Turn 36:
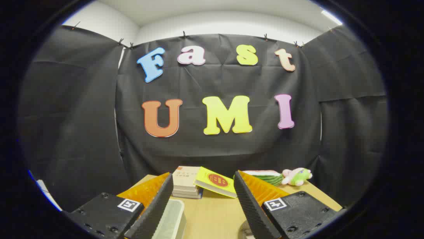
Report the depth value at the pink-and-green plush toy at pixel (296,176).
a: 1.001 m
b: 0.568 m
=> b
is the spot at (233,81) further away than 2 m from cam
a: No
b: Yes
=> a
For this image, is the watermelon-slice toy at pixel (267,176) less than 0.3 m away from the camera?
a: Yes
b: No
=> b
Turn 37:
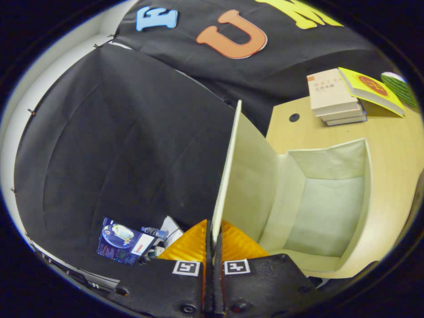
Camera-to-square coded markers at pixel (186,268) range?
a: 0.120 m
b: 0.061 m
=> b
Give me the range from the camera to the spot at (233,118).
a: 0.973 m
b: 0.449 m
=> a
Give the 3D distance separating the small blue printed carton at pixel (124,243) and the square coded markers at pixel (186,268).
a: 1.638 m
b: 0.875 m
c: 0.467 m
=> b
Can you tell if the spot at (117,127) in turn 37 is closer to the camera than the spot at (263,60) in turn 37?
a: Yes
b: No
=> b
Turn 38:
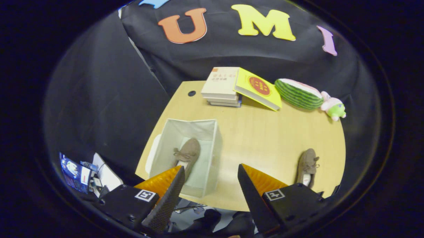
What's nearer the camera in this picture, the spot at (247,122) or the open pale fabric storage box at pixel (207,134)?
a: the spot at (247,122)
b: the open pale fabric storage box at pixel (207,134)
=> b
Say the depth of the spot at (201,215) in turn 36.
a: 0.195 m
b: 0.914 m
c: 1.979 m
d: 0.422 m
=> d
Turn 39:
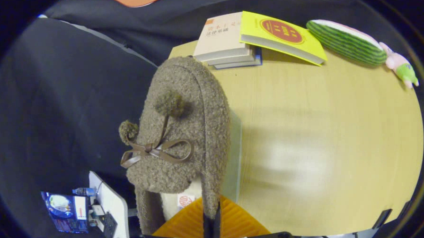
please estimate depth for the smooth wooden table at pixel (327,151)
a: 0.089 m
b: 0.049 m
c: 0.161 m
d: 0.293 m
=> d
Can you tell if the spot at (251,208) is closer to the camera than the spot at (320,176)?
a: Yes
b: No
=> b
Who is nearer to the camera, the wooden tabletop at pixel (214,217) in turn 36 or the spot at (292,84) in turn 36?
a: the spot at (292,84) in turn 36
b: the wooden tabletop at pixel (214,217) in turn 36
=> b
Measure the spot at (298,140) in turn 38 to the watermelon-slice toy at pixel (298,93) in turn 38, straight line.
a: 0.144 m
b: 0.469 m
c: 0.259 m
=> c
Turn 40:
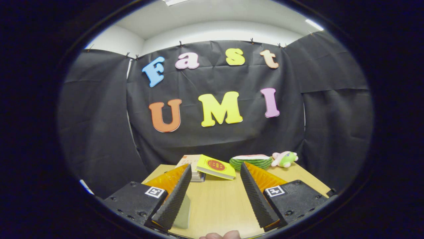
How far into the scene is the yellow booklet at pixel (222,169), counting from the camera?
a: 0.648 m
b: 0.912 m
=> a
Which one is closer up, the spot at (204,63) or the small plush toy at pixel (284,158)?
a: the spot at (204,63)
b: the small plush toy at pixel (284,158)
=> b
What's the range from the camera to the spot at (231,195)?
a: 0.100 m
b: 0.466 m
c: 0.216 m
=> b
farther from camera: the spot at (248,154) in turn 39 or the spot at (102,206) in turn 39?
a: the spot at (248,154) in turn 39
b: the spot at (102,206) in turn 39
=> b
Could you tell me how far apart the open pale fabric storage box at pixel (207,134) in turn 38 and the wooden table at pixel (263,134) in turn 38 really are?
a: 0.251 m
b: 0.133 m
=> a
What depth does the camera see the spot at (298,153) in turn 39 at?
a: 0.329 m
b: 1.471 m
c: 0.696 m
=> a
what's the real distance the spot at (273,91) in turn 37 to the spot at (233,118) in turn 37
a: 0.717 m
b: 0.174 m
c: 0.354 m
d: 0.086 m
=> c
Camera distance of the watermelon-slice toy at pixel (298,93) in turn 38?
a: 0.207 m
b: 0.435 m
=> b
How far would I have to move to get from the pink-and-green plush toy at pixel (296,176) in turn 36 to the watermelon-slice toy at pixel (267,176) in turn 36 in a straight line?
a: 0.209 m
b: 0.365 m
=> a
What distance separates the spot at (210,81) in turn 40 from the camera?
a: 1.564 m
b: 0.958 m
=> b
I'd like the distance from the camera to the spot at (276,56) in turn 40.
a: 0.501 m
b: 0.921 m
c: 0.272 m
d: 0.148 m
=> b
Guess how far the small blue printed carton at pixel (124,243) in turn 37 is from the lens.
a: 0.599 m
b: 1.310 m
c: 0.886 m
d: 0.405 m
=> a
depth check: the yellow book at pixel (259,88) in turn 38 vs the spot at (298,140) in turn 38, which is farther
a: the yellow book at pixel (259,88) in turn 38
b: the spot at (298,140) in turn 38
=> a
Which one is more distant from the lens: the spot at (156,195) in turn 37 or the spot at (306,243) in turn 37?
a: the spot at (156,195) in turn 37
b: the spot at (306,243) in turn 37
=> a
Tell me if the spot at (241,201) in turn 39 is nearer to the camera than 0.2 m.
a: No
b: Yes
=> a
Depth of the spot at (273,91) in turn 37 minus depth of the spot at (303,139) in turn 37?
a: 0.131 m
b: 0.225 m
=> b
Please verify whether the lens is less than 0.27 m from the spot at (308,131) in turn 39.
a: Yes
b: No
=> b
